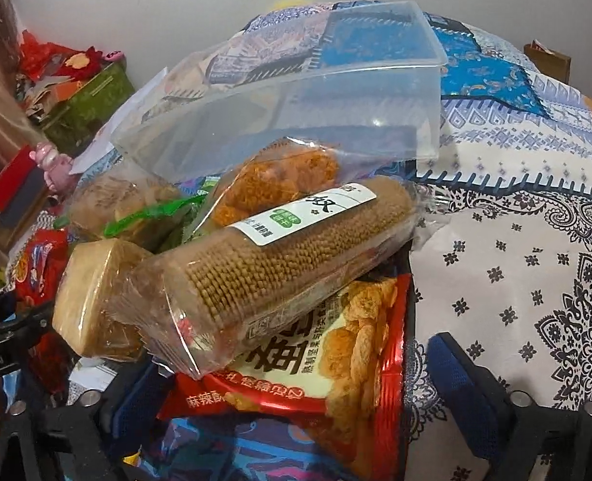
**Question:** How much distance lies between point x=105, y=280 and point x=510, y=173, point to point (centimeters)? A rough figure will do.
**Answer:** About 23 cm

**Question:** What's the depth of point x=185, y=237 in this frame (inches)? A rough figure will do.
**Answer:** About 6 in

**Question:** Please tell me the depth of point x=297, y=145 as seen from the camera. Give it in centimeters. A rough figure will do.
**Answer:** About 14 cm

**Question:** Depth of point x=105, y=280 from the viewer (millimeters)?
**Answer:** About 108 mm

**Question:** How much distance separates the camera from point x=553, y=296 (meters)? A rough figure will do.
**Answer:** About 0.09 m

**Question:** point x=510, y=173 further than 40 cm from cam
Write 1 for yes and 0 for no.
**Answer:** 0

